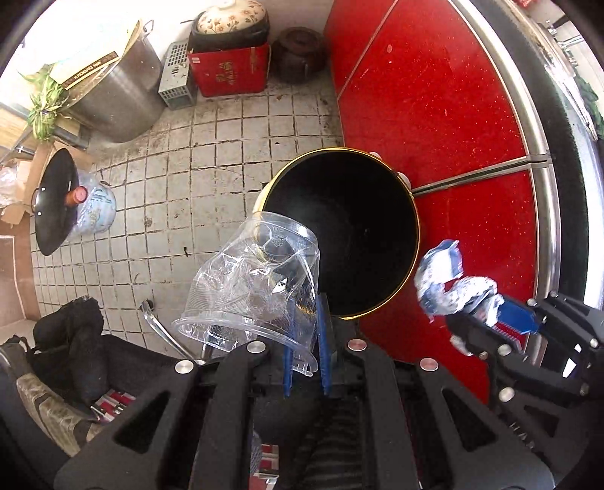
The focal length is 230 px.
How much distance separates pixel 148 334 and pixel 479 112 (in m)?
1.080

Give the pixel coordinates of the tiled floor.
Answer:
[181, 211]

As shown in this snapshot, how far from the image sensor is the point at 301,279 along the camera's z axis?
107 mm

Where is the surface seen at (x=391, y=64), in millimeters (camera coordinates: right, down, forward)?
(171, -351, 323)

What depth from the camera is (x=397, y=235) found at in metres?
0.354

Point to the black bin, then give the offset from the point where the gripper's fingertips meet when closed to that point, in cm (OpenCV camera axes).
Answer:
(342, 234), offset (8.3, -5.9, 35.5)

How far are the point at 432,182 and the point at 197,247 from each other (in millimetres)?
704

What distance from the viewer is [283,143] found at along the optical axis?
0.760 metres

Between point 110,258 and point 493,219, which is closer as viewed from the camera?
point 493,219

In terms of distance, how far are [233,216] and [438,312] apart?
2.361ft

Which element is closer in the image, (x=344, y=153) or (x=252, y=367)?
(x=252, y=367)

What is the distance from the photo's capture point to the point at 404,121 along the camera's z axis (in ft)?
1.121

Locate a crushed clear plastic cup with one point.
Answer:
(251, 292)

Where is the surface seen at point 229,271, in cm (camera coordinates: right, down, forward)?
(-3.2, 1.1, 9.7)

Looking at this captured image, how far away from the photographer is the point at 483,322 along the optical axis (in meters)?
0.102

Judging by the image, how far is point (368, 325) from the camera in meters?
0.620

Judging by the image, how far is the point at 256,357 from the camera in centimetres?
7.2

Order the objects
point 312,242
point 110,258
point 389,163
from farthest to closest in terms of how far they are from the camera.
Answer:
point 110,258 → point 389,163 → point 312,242

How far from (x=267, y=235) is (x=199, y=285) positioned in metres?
0.040

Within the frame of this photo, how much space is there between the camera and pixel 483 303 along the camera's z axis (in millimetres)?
103
